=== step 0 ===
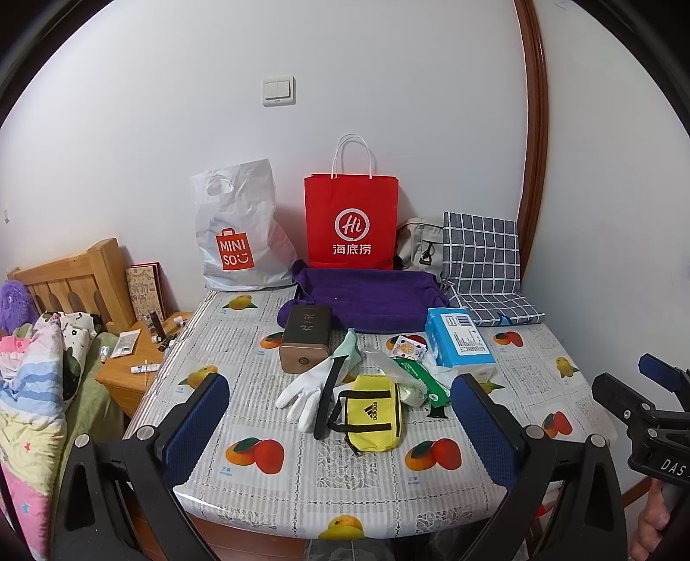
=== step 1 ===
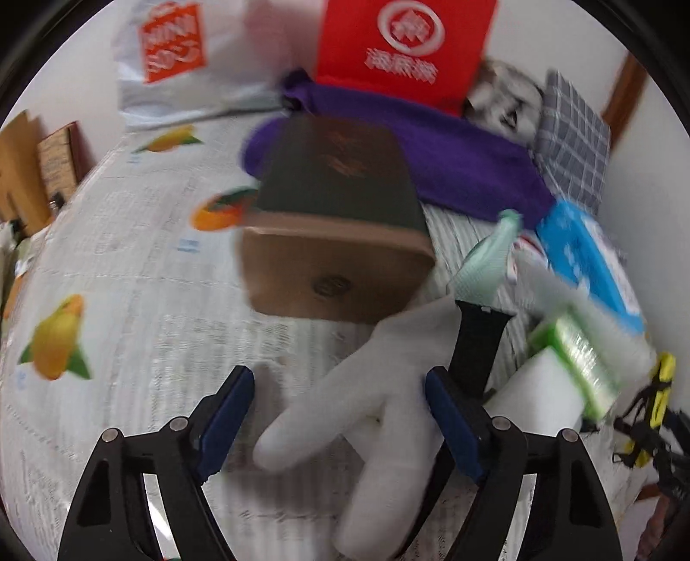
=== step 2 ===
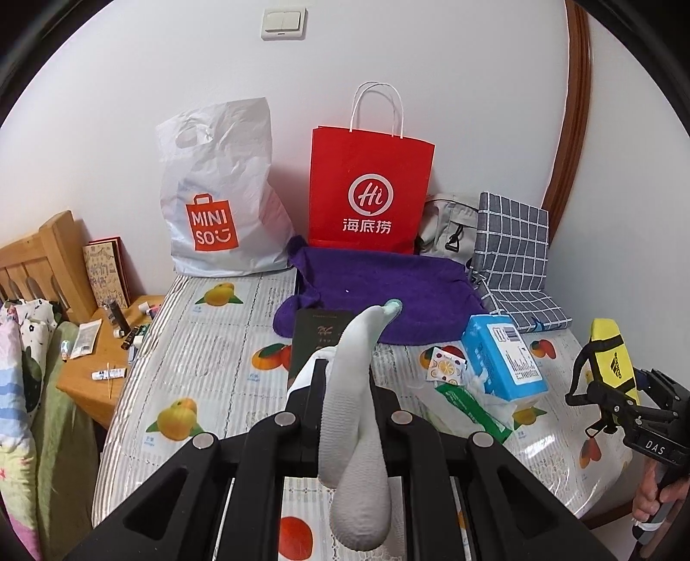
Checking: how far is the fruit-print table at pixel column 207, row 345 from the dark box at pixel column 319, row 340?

18.2 cm

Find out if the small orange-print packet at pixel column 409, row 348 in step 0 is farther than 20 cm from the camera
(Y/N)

Y

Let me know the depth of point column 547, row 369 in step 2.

37.5 cm

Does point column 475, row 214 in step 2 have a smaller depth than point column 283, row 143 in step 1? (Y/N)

N

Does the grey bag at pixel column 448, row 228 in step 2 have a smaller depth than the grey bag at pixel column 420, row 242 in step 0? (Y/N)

Y

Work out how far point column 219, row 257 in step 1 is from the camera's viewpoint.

15.1 cm

